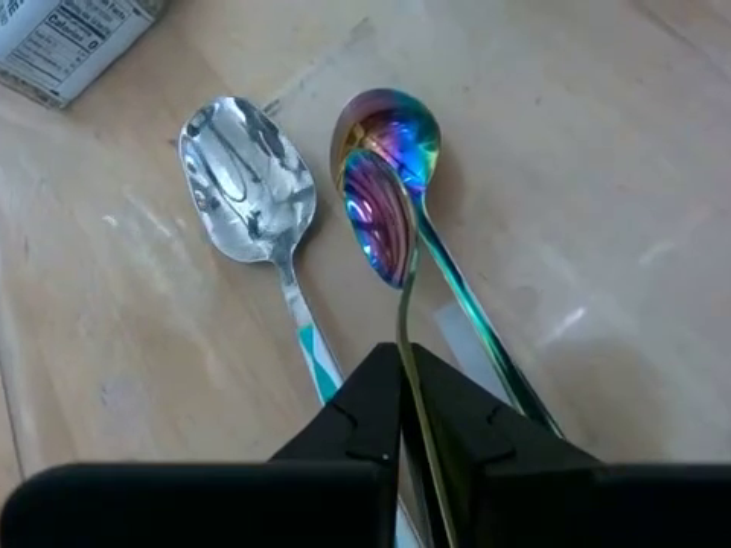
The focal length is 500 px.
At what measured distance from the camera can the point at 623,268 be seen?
128 millimetres

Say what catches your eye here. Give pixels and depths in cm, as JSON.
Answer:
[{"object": "iridescent spoon", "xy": [383, 174], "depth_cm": 13.4}]

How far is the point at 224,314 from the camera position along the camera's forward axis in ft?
0.57

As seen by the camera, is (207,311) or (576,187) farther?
(207,311)

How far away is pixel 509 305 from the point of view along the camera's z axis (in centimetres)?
13.7

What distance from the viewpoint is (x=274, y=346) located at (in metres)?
0.16

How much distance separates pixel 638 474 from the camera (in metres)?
0.04

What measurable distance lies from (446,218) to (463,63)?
5.3 cm

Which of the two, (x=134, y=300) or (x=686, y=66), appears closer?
(x=686, y=66)

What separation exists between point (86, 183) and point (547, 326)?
20.7cm

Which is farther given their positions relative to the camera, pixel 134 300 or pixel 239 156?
pixel 134 300

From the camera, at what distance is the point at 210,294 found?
179 mm

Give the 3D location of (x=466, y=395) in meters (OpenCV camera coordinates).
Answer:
(0.016, 0.019, 0.078)

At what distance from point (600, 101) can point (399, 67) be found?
0.215ft

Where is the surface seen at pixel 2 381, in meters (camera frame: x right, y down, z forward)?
(-0.165, 0.049, 0.215)

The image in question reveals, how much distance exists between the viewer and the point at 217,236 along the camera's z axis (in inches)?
6.30

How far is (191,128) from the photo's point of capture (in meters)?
0.16

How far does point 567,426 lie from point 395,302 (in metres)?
0.06
